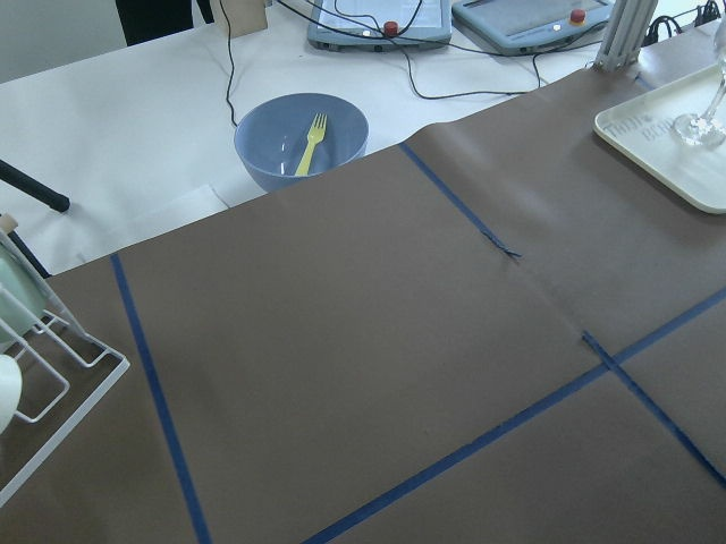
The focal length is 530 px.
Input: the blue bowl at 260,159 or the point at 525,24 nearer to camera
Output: the blue bowl at 260,159
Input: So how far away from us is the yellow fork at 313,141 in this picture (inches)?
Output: 32.4 inches
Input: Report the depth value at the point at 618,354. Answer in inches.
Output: 20.6 inches
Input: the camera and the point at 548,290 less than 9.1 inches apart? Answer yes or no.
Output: no
